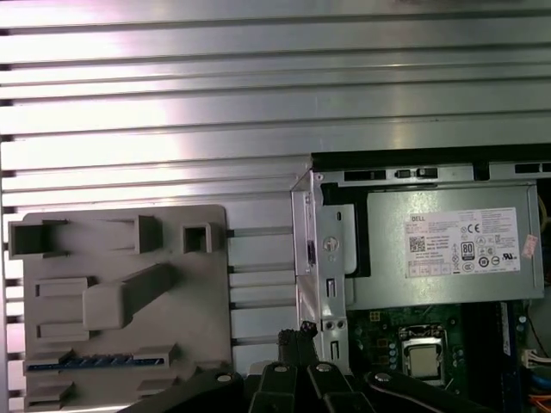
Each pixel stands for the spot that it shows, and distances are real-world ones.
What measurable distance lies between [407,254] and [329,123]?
207mm

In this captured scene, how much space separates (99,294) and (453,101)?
1.335 ft

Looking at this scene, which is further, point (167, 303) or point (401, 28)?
point (401, 28)

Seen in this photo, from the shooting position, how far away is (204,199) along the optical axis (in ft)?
1.241

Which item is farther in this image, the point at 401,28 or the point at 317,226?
the point at 401,28

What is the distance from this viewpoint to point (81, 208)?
374mm

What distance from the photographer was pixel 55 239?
0.365 meters

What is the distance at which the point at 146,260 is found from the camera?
1.203ft

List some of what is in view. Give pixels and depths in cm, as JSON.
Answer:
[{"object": "grey holder block", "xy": [121, 259], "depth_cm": 36.6}]

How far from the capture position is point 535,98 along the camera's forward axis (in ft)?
1.290

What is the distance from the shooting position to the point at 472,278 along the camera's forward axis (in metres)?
0.224

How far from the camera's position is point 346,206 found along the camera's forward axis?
0.211m

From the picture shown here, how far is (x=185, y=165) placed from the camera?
0.379 metres

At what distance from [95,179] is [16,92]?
0.437 feet

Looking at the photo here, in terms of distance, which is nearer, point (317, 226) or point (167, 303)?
point (317, 226)

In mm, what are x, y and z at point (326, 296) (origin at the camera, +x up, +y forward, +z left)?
(-52, 207, -32)

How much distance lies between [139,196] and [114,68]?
148 millimetres

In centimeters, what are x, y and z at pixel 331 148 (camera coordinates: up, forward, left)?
(7.1, 38.4, -6.5)
